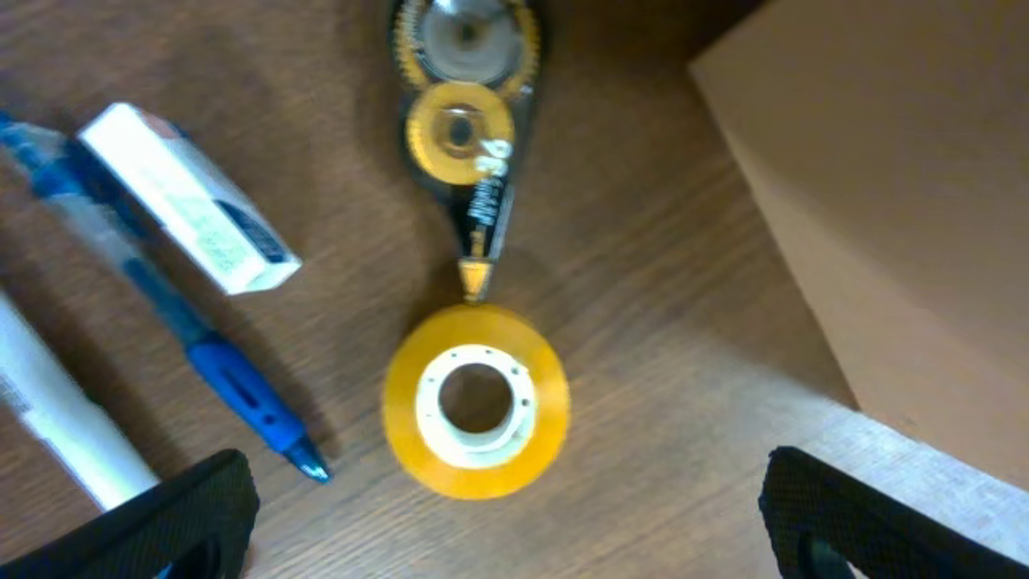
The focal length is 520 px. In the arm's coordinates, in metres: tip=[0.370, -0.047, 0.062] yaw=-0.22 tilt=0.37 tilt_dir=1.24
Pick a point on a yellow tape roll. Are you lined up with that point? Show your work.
Yellow tape roll: pixel (479, 465)
Where the gripper would land: (503, 388)
Gap right in the picture ≈ -0.006 m
Gap up in the picture ≈ -0.022 m
Picture right, in the arm's axes = (cos(yaw), sin(yaw)) = (cos(-0.22), sin(-0.22)) = (0.976, -0.218)
Picture up, in the arm's axes = (-sin(yaw), cos(yaw)) = (0.218, 0.976)
Move = gap right * picture right + gap up * picture up = -0.006 * (0.976, -0.218) + (-0.022) * (0.218, 0.976) = (-0.011, -0.020) m
New position = tip + move = (0.370, -0.047) + (-0.011, -0.020) = (0.359, -0.067) m
Distance to move = sqrt((-0.011)^2 + (-0.020)^2) = 0.023 m
Lined up (within 0.02 m)? 0.023 >= 0.02, so no
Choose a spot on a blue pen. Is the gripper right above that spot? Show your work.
Blue pen: pixel (34, 145)
Where the gripper would land: (503, 388)
Gap right in the picture ≈ -0.130 m
Gap up in the picture ≈ 0.068 m
Picture right, in the arm's axes = (cos(yaw), sin(yaw)) = (cos(-0.22), sin(-0.22)) = (0.976, -0.218)
Picture up, in the arm's axes = (-sin(yaw), cos(yaw)) = (0.218, 0.976)
Move = gap right * picture right + gap up * picture up = -0.130 * (0.976, -0.218) + 0.068 * (0.218, 0.976) = (-0.112, 0.095) m
New position = tip + move = (0.370, -0.047) + (-0.112, 0.095) = (0.258, 0.048) m
Distance to move = sqrt((-0.112)^2 + 0.095^2) = 0.147 m
Lined up (within 0.02 m)? 0.147 >= 0.02, so no
